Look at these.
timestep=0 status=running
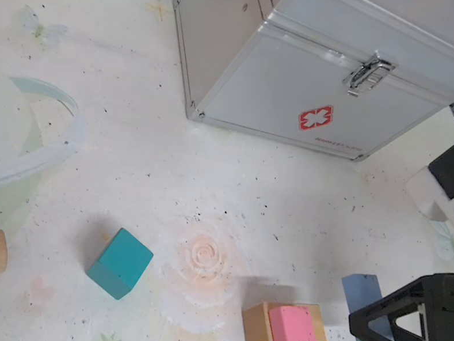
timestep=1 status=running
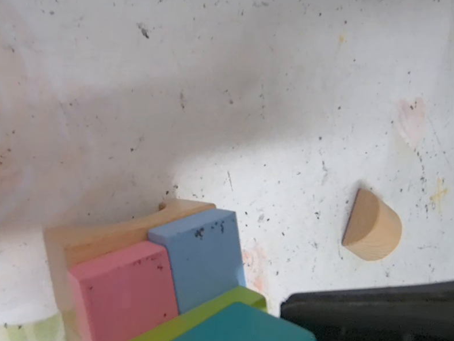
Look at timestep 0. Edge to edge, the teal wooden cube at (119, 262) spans 4.0 centimetres.
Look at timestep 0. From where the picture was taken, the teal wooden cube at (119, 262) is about 25.9 centimetres away.
